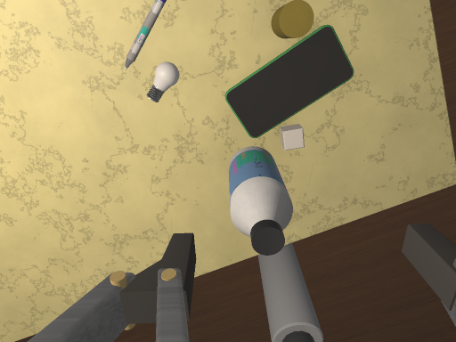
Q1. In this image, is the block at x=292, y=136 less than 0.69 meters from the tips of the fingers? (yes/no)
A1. Yes

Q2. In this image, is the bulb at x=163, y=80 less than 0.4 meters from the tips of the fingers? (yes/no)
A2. Yes

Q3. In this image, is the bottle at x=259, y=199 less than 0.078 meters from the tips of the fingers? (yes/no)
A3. No

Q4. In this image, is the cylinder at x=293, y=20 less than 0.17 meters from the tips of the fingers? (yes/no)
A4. No

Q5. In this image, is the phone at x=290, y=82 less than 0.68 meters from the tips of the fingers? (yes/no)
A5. Yes

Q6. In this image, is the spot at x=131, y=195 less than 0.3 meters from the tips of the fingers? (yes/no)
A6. No

